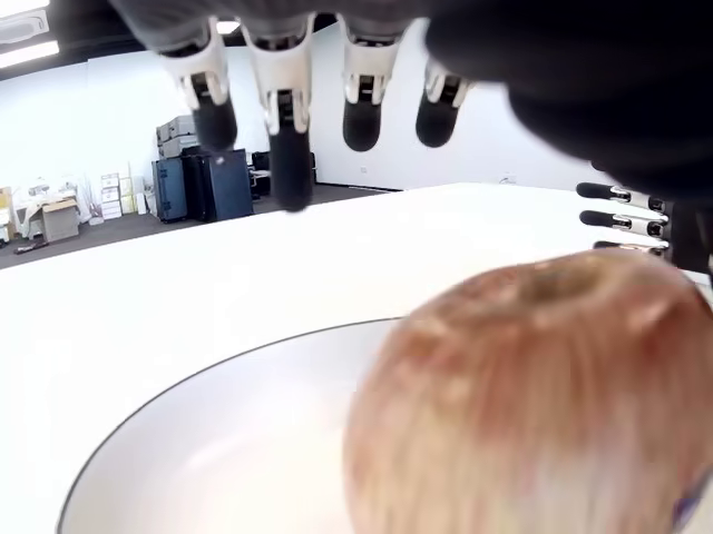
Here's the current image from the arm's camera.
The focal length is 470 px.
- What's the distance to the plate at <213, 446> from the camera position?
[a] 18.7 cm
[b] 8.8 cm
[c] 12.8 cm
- [c]
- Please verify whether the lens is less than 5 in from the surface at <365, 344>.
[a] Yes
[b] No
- [b]
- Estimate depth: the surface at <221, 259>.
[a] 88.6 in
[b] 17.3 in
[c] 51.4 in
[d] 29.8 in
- [b]
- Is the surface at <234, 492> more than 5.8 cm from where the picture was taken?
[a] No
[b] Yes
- [b]
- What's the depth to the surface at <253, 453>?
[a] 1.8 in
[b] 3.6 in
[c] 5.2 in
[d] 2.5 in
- [c]
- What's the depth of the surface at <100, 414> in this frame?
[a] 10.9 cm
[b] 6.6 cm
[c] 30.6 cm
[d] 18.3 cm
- [d]
